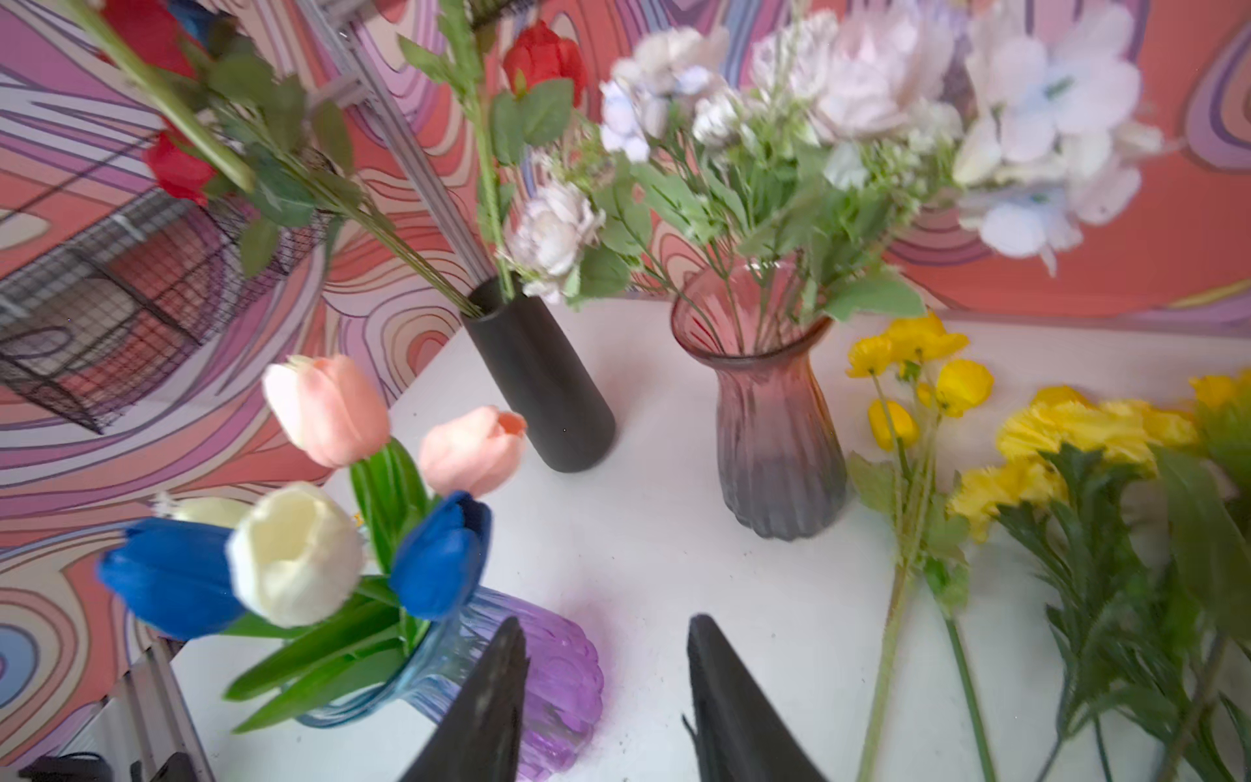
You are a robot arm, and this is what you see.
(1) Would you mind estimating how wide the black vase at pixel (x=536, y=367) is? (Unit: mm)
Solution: 85 millimeters.
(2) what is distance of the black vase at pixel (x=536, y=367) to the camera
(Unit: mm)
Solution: 437 millimeters.
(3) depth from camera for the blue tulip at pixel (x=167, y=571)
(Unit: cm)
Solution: 13.9 centimeters.
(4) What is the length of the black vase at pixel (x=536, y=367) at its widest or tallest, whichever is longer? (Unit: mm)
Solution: 222 millimeters.
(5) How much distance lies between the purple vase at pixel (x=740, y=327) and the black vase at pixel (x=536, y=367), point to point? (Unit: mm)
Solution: 212 millimeters.
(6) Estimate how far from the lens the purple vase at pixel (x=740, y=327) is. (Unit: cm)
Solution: 29.9 centimeters.
